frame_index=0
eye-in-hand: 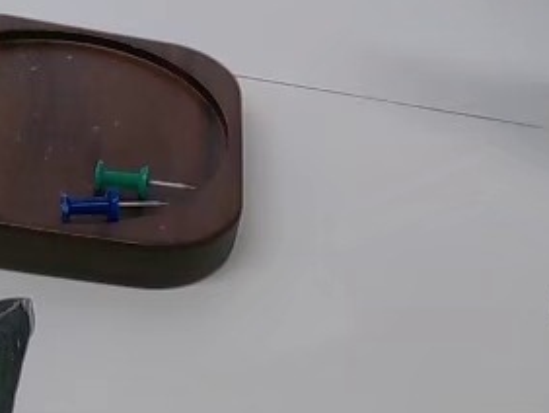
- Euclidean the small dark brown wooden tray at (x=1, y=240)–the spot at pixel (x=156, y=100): 3 inches
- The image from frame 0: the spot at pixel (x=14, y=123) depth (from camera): 8 inches
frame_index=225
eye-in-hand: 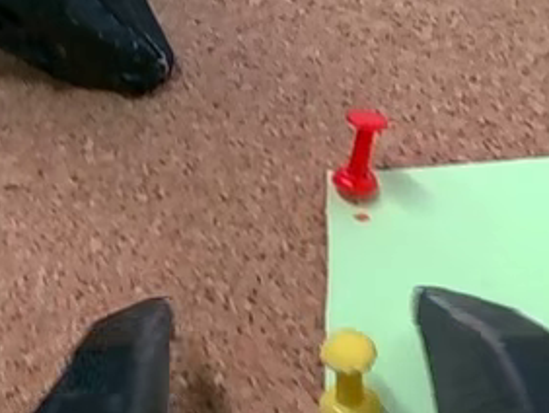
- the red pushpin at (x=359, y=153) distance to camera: 5 inches
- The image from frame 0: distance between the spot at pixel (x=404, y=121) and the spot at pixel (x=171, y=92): 3 inches
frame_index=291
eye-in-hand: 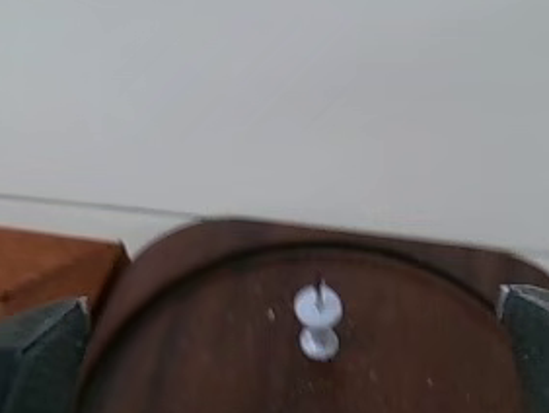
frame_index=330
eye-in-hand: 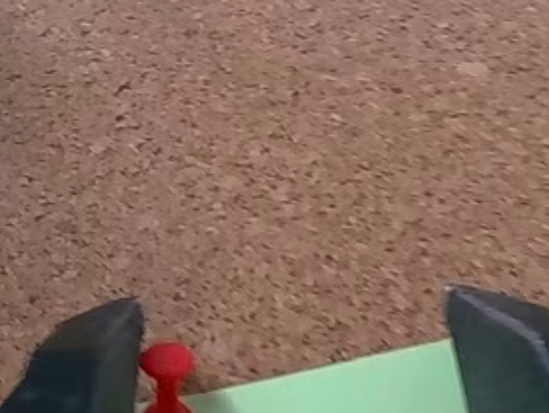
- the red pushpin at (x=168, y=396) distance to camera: 4 inches
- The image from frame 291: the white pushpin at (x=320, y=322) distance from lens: 6 inches
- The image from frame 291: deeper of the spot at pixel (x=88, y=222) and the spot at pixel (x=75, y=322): the spot at pixel (x=88, y=222)
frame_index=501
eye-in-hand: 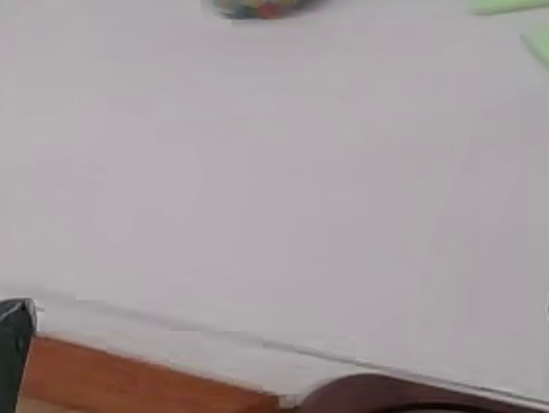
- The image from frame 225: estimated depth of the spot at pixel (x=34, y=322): 5 inches
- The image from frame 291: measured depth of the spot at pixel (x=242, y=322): 6 inches
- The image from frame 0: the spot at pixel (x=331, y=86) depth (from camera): 10 inches
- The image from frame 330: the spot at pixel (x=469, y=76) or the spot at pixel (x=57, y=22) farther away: the spot at pixel (x=57, y=22)
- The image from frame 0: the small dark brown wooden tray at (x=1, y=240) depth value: 6 inches
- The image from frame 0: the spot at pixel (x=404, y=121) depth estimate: 10 inches
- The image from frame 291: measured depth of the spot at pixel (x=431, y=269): 7 inches
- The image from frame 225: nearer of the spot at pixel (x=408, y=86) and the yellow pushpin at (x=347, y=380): the yellow pushpin at (x=347, y=380)
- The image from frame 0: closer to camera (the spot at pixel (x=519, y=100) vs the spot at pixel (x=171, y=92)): the spot at pixel (x=171, y=92)
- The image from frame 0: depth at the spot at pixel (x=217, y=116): 8 inches
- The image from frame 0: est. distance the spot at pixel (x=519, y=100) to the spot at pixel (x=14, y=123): 7 inches
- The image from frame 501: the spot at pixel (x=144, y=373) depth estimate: 8 inches
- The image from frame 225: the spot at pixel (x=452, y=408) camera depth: 3 inches
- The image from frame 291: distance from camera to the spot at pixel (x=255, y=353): 6 inches
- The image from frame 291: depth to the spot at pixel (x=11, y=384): 3 inches
